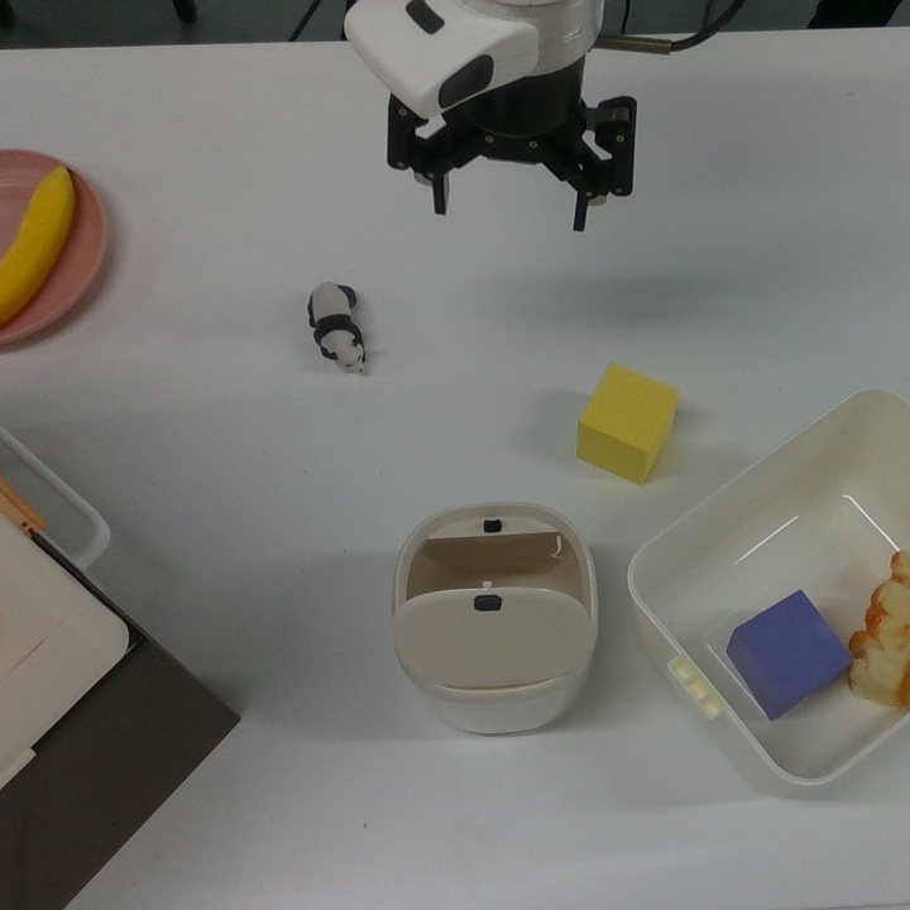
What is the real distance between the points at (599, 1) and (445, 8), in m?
0.077
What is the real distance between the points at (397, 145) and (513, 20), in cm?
16.4
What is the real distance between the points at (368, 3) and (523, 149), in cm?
14.7
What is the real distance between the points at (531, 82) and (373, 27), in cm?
8.6
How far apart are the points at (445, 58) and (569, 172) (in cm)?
15.6
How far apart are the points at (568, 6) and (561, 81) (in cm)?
6.0
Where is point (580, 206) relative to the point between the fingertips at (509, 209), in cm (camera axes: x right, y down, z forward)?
4.7, 0.4, -2.5
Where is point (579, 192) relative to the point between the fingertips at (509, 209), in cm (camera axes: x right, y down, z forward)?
4.6, -0.1, -4.1
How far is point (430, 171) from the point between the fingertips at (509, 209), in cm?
6.8
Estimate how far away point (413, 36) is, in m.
0.534
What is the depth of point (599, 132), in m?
0.657
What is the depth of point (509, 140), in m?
0.661
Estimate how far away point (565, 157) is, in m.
0.669
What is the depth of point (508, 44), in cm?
53.7
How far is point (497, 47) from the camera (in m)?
0.536
